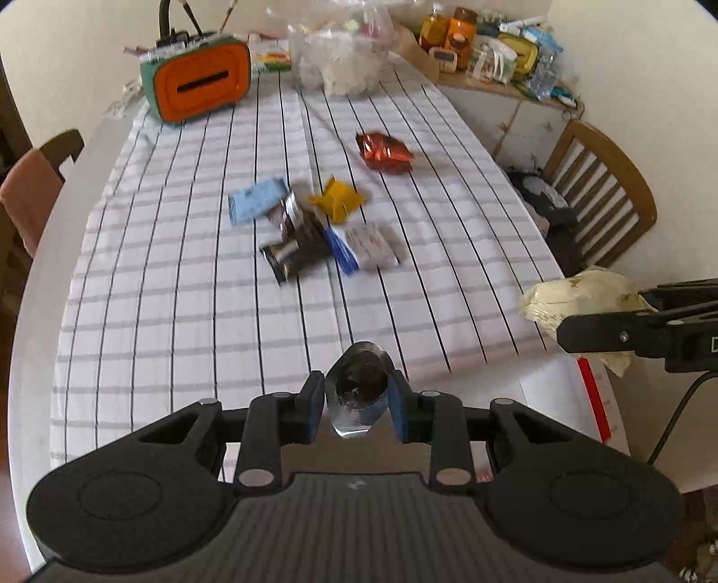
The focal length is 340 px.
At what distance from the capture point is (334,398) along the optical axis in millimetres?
152

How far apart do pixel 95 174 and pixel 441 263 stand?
58.4cm

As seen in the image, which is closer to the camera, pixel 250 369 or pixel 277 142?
pixel 250 369

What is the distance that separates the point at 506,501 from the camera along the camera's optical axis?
4.9 centimetres

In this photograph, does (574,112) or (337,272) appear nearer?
(337,272)

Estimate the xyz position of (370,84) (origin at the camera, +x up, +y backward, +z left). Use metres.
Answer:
(0.441, -0.593, -0.029)

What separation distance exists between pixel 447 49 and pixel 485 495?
0.983m

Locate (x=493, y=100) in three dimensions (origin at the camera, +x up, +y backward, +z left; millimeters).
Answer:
(547, -752, -377)

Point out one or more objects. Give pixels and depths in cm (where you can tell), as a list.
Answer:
- yellow packet [339,202]: 41.3 cm
- clear plastic bag [345,58]
- small silver-and-dark snack packet [359,381]: 15.0 cm
- red foil bag [384,150]: 41.9 cm
- wooden chair [605,189]: 82.5 cm
- white-and-blue packet [368,247]: 37.5 cm

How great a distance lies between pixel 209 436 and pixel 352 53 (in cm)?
65.7

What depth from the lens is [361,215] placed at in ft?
1.414

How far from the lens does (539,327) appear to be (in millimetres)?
379

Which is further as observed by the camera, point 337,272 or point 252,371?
point 337,272

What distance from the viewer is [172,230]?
382mm

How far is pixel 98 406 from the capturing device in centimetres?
26.0

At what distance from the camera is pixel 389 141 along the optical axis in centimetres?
41.9

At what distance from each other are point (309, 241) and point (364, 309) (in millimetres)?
95

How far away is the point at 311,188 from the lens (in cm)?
44.4
